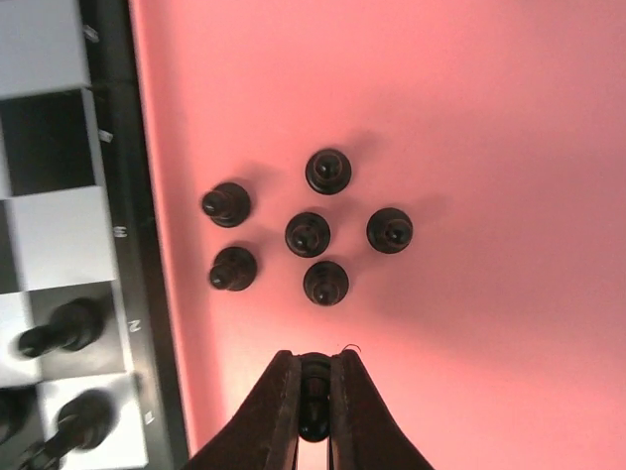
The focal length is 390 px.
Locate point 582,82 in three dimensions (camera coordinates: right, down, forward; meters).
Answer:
(0.092, -0.052, 0.131)

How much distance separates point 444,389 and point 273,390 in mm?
91

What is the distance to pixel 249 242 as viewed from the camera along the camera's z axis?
5.46 inches

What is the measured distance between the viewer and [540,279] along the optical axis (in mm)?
135

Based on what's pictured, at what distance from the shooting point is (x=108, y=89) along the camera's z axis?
126mm

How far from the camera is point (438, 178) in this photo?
13.5 centimetres

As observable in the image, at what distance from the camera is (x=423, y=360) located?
138mm

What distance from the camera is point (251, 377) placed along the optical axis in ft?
0.46

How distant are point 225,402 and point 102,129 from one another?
0.342ft

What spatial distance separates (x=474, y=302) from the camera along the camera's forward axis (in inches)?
5.37

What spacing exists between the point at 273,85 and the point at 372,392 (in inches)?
4.21

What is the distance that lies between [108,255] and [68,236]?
0.01 meters

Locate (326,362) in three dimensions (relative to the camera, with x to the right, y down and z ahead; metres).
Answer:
(0.004, 0.033, 0.100)

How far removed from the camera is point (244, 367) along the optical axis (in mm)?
141

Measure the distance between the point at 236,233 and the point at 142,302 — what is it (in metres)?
0.04

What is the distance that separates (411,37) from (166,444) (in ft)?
0.53

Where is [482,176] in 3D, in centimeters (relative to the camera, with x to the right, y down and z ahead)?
(5.9, -2.0, 13.4)

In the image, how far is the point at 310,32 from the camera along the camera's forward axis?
13.4cm
